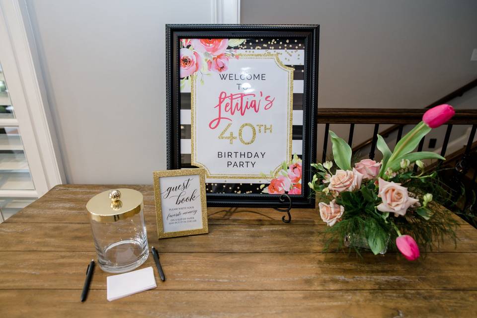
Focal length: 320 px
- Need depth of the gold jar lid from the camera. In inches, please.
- 31.3 inches
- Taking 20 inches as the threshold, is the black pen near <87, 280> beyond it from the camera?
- Yes
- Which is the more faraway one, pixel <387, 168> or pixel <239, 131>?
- Pixel <239, 131>
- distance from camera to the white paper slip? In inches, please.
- 30.8 inches
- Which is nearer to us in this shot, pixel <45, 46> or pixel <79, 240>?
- Pixel <79, 240>
